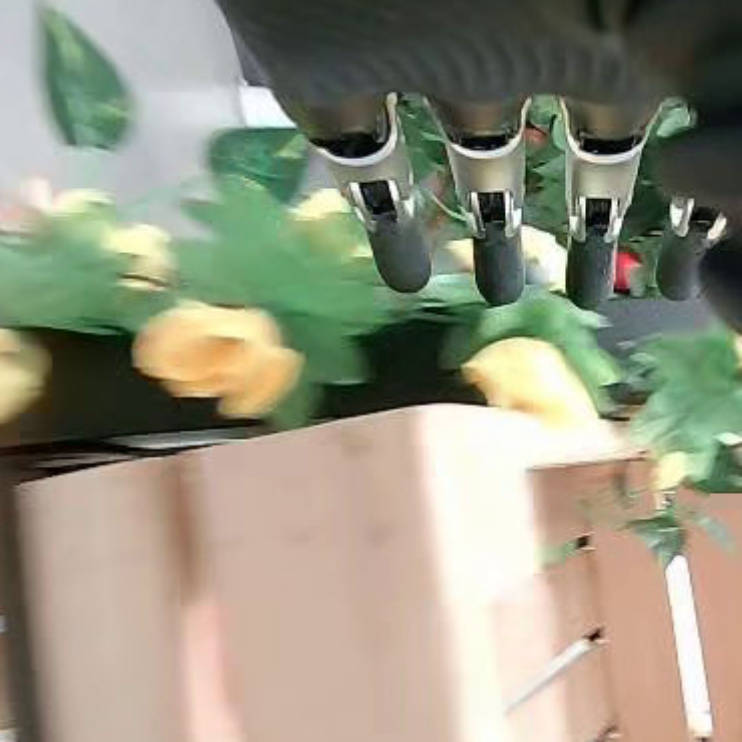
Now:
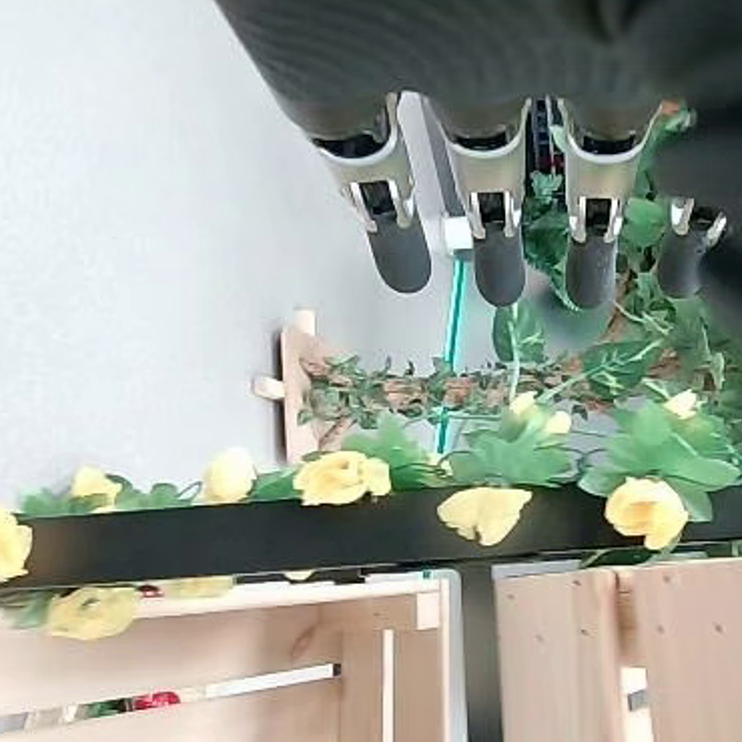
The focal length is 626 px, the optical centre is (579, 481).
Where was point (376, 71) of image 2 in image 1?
on the gripper
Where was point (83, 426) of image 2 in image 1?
out of view
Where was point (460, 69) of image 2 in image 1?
on the gripper
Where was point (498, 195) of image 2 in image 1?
on the gripper
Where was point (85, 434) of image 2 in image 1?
out of view
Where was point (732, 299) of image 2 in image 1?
on the gripper
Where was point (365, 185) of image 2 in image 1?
on the gripper
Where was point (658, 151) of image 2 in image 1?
on the gripper
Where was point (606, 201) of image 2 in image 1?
on the gripper
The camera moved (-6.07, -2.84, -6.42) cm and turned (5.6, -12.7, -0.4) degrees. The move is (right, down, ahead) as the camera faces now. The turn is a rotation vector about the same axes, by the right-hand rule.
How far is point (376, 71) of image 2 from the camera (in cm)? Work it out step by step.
Match in image 1: it moves with the camera, so can't triangulate
Depth by eye ≈ 7.5 cm
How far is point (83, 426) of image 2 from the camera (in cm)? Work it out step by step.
Match in image 1: out of view, so can't triangulate
Depth by eye ≈ 89.7 cm
